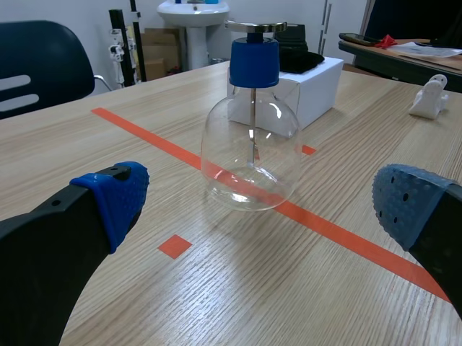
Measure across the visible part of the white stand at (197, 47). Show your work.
Physical size ≈ 15.1 cm
Opposite edges: (188, 48), (206, 47)
Apparent size = sqrt((206 - 188)^2 + (48 - 47)^2) = 18 px
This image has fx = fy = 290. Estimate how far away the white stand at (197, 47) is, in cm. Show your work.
Depth = focal length * physical size / apparent size = 290 * 15.1 / 18 = 243.3 cm
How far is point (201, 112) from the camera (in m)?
0.461
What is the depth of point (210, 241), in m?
0.233
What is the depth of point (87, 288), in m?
0.195
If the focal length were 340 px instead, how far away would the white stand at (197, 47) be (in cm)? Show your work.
Depth = focal length * physical size / apparent size = 340 * 15.1 / 18 = 285.2 cm
